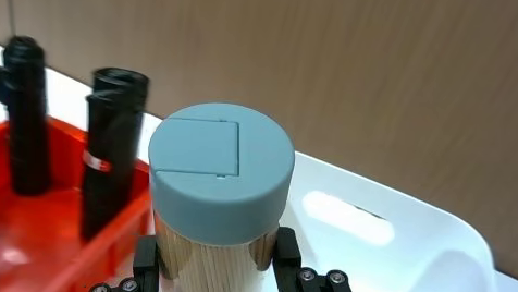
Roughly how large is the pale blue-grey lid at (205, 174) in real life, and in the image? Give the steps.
Physical span ~ 4.1 cm
Edges: (150, 174), (291, 174)
Apparent span = 291 - 150 = 141 px
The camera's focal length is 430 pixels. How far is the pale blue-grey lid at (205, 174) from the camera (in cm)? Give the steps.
Distance from the camera = focal length * physical span / apparent span = 430 * 4.1 / 141 = 12.5 cm
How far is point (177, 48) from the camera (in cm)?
53.3
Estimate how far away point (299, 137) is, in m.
0.50
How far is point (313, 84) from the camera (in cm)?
46.5
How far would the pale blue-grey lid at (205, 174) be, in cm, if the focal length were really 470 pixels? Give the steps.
Distance from the camera = focal length * physical span / apparent span = 470 * 4.1 / 141 = 13.7 cm
